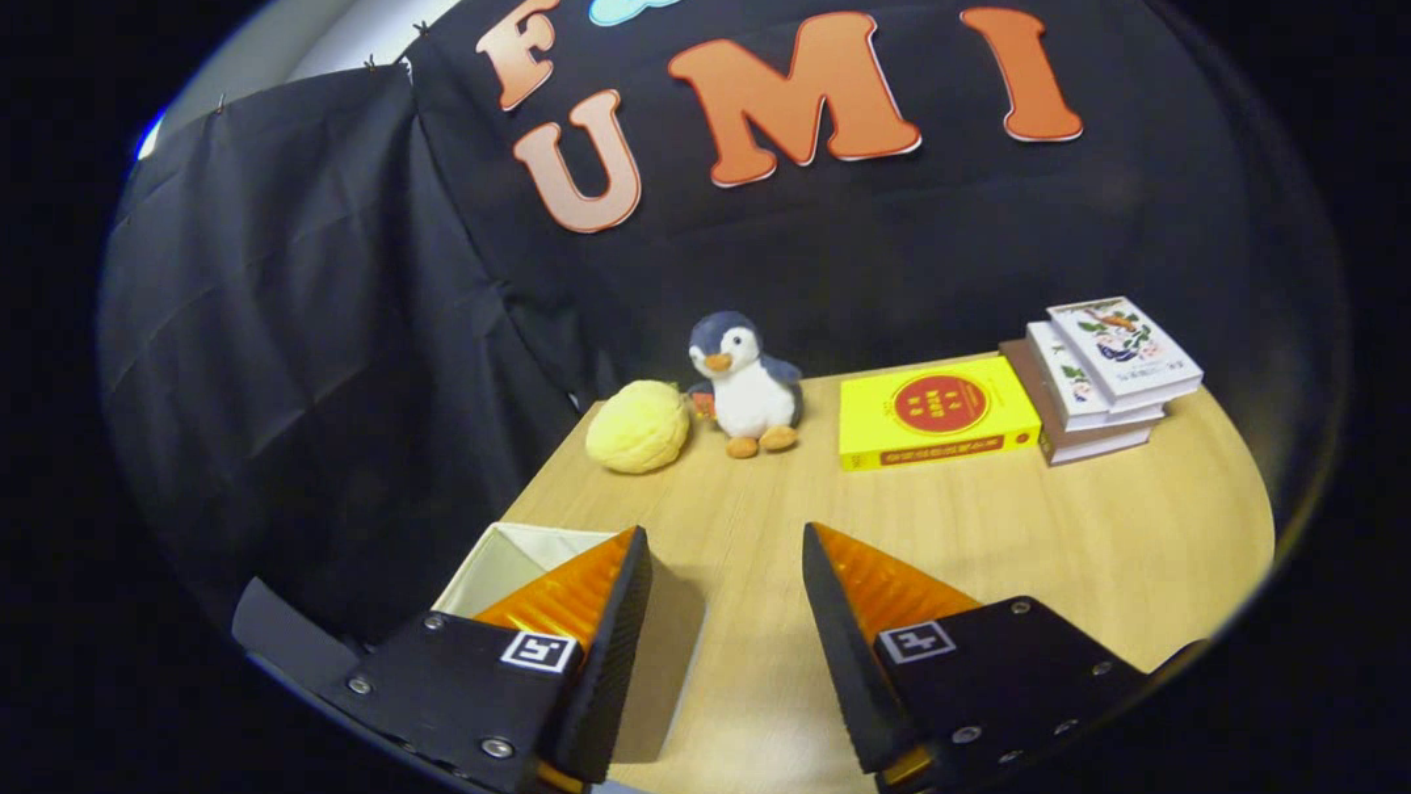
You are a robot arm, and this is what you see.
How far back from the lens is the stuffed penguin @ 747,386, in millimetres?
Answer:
597 mm
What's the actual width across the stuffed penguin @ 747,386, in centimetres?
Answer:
12.7 cm
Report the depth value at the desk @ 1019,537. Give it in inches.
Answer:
13.1 in
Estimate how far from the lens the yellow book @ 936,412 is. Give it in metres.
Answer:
0.514 m
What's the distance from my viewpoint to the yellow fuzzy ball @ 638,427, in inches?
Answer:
24.1 in
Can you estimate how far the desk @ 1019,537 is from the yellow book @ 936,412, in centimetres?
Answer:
22.7 cm
